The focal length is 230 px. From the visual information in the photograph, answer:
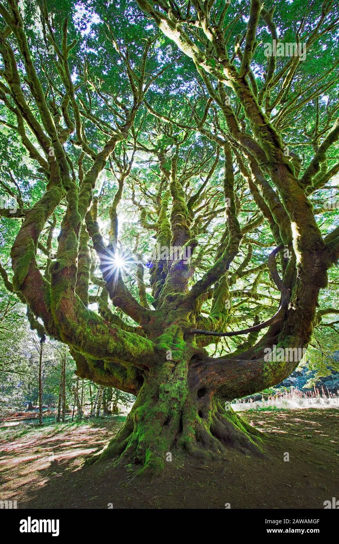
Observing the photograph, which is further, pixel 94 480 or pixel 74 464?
pixel 74 464

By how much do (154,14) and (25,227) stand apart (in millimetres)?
4270

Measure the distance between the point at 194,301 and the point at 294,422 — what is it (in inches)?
197

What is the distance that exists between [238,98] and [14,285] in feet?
15.8

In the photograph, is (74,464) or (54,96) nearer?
(74,464)

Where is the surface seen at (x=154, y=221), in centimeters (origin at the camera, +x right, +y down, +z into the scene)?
(-73, -242, 1128)

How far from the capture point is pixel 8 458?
4.90 meters

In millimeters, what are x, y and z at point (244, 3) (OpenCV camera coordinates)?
(1860, -6632, 5785)

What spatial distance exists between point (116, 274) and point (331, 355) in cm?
1121

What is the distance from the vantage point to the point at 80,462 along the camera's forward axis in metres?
3.78

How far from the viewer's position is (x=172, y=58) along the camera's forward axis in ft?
22.9

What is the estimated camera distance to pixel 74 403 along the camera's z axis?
1407 centimetres

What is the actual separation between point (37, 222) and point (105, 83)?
6153 mm

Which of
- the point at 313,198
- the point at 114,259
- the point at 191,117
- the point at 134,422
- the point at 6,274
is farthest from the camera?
the point at 313,198

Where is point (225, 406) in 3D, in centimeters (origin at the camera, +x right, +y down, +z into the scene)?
(104, 248, 434)

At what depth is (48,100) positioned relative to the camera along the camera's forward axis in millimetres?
6383

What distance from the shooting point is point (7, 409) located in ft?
82.9

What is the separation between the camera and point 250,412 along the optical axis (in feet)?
35.1

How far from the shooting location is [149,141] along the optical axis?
938cm

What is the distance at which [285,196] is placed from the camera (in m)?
3.65

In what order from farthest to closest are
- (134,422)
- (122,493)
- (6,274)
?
(6,274), (134,422), (122,493)

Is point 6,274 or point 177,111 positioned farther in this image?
point 177,111
